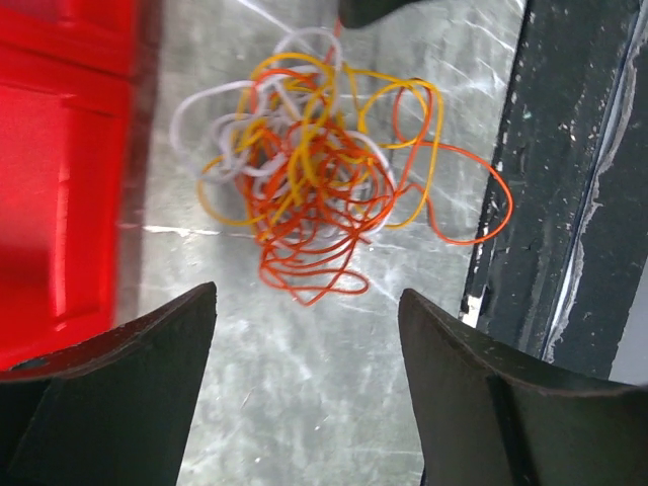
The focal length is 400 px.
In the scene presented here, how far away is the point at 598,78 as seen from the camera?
224 millimetres

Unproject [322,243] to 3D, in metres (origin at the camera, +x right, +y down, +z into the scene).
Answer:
(0.000, -0.001, 0.228)

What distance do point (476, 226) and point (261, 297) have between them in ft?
0.443

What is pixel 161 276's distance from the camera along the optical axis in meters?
0.220

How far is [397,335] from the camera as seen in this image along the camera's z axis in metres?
0.250

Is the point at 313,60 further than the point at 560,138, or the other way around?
the point at 560,138

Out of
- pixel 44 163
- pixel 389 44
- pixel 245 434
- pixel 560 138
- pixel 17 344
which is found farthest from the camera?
pixel 245 434

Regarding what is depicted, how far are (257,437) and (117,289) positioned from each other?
0.128 metres

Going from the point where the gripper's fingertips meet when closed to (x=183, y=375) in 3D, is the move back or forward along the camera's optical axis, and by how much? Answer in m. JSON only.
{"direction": "back", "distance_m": 0.035}

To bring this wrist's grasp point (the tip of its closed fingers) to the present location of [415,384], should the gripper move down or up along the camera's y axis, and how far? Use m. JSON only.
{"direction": "down", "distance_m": 0.025}

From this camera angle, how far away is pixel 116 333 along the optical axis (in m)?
0.094

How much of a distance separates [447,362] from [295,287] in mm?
149

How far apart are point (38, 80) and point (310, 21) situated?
12.4 centimetres

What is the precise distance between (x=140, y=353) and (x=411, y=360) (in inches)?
3.18

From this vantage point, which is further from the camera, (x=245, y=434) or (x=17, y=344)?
(x=245, y=434)

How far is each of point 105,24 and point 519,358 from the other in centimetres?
18.2

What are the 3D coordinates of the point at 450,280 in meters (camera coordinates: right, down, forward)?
(0.079, 0.022, 0.245)

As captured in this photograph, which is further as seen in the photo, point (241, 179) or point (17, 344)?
point (241, 179)

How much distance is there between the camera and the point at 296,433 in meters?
0.258

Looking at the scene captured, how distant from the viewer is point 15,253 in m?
0.201

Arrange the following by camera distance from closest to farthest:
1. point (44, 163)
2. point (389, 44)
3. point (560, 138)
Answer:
1. point (44, 163)
2. point (389, 44)
3. point (560, 138)

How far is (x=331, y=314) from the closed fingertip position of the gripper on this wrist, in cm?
9.5

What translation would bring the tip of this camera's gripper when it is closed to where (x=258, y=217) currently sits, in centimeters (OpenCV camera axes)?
(-2.9, -3.3, 6.9)

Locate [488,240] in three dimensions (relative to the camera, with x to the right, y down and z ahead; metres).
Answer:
(0.101, -0.003, 0.241)

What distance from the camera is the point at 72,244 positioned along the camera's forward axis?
168 millimetres

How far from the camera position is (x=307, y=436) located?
25.9 centimetres

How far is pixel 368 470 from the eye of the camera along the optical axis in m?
0.273
